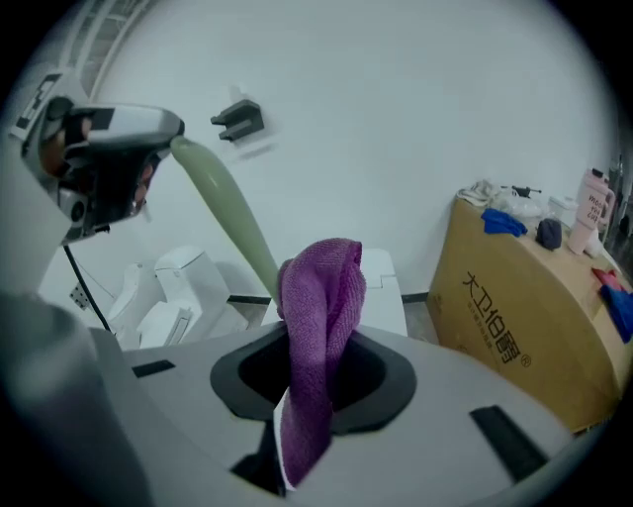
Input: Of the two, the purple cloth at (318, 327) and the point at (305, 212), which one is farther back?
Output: point at (305, 212)
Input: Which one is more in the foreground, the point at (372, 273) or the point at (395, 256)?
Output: point at (372, 273)
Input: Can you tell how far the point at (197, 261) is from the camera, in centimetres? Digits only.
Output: 59.0
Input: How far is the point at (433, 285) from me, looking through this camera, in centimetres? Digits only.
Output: 70.6
